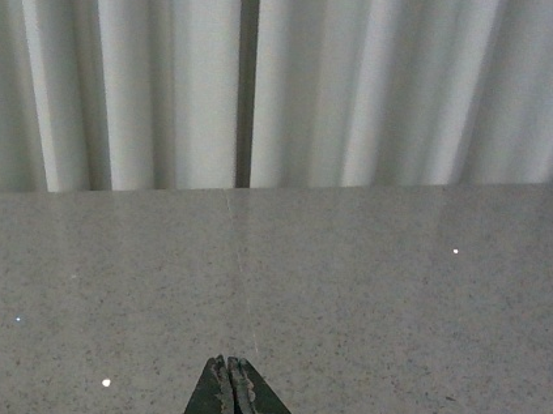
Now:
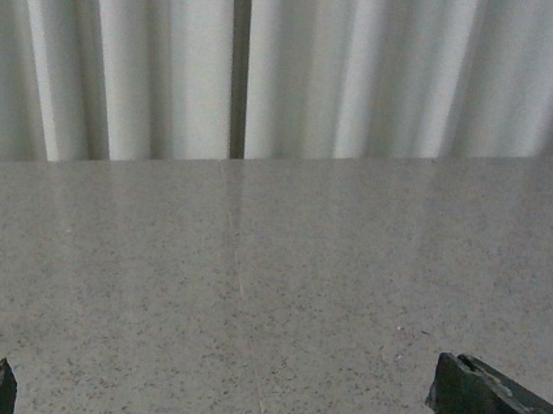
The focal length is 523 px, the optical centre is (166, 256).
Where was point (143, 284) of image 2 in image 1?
[153, 341]
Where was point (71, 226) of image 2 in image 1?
[75, 271]
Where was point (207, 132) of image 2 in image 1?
[212, 160]
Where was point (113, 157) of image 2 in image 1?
[115, 187]
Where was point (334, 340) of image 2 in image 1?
[355, 408]
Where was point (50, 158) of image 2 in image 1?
[50, 189]
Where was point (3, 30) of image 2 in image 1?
[0, 58]
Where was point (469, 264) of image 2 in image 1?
[490, 313]
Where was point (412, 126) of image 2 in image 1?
[422, 151]
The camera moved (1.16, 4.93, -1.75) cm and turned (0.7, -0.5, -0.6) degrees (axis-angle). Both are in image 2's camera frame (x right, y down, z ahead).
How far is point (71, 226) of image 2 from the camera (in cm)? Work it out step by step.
In image 1: (75, 271)
Lens distortion: small
With the camera's turn undone = (75, 271) rotated by (-0.7, 0.5, 0.6) degrees = (79, 276)
Shift in y = 276 − 226 = 50 px
Pixels from centre = 276 − 256 = 20 px
Depth = (focal length × move down − pixels from centre × move ahead) ÷ shift = (523 × 4.93 − 20 × (-1.75)) ÷ 50 = (2578.39 − (-35)) ÷ 50 = 2613.39 ÷ 50 = 52.3 cm
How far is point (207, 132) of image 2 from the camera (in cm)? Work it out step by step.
In image 1: (212, 160)
Lens distortion: small
With the camera's turn undone = (212, 160) rotated by (-0.7, 0.5, 0.6) degrees = (217, 167)
Shift in y = 167 − 132 = 35 px
Pixels from centre = 167 − 256 = -89 px
Depth = (focal length × move down − pixels from centre × move ahead) ÷ shift = (523 × 4.93 − (-89) × (-1.75)) ÷ 35 = (2578.39 − 155.75) ÷ 35 = 2422.64 ÷ 35 = 69.2 cm
